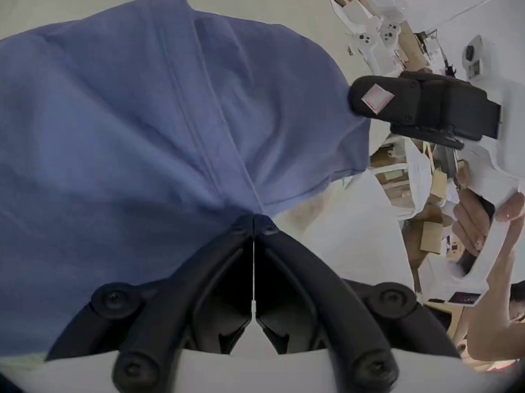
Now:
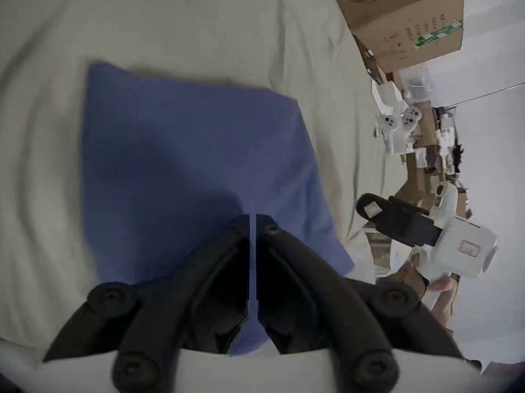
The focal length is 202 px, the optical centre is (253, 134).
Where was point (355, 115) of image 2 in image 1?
[311, 26]
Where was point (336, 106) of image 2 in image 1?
[275, 12]
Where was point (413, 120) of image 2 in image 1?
[392, 35]
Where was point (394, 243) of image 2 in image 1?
[410, 178]
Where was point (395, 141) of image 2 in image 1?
[378, 59]
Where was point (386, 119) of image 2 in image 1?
[361, 37]
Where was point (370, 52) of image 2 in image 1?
out of view
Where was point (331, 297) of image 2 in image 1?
on the gripper
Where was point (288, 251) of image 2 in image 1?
on the gripper
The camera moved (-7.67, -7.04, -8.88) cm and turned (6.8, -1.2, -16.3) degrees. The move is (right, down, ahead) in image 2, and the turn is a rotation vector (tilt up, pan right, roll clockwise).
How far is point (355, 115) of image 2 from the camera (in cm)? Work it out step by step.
In image 1: (311, 26)
Lens distortion: too large to triangulate
Depth by eye: about 41.2 cm
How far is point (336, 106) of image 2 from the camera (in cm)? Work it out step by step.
In image 1: (275, 12)
Lens distortion: too large to triangulate
Depth by eye: about 35.0 cm
